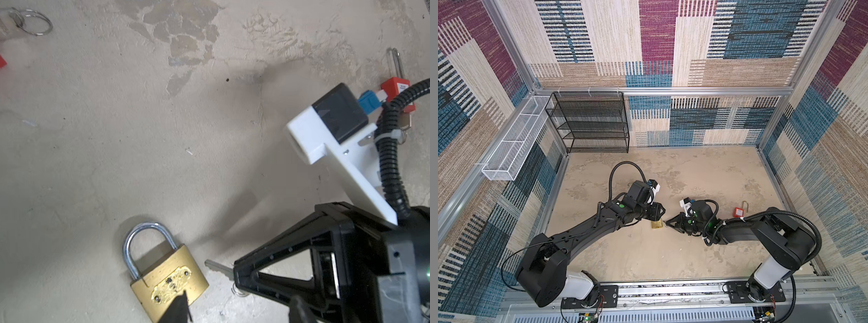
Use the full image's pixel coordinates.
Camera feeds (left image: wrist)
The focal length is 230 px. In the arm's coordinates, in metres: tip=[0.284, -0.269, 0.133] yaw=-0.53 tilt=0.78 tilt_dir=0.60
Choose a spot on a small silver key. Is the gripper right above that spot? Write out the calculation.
Small silver key: pixel (216, 266)
Where the gripper would land: (185, 274)
Error right in the picture: about 0.027 m
Error up in the picture: about 0.003 m
Picture right, in the arm's axes = (cos(yaw), sin(yaw)) = (cos(-0.53), sin(-0.53)) = (0.863, -0.506)
Picture up, in the arm's axes = (-sin(yaw), cos(yaw)) = (0.506, 0.863)
Move = error right * picture right + error up * picture up = 0.027 * (0.863, -0.506) + 0.003 * (0.506, 0.863) = (0.025, -0.011) m
New position = tip + move = (0.284, -0.269) + (0.025, -0.011) = (0.309, -0.280) m
Distance to move = sqrt(0.025^2 + (-0.011)^2) = 0.027 m
Lined up (within 0.02 m)? 0.027 >= 0.02, so no
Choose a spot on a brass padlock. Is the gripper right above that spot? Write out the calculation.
Brass padlock: pixel (171, 281)
Where the gripper would land: (185, 274)
Error right in the picture: about -0.011 m
Error up in the picture: about -0.004 m
Picture right, in the arm's axes = (cos(yaw), sin(yaw)) = (cos(-0.53), sin(-0.53)) = (0.863, -0.506)
Picture up, in the arm's axes = (-sin(yaw), cos(yaw)) = (0.506, 0.863)
Move = error right * picture right + error up * picture up = -0.011 * (0.863, -0.506) + (-0.004) * (0.506, 0.863) = (-0.012, 0.002) m
New position = tip + move = (0.284, -0.269) + (-0.012, 0.002) = (0.272, -0.267) m
Distance to move = sqrt((-0.012)^2 + 0.002^2) = 0.012 m
Lined up (within 0.02 m)? 0.012 < 0.02, so yes
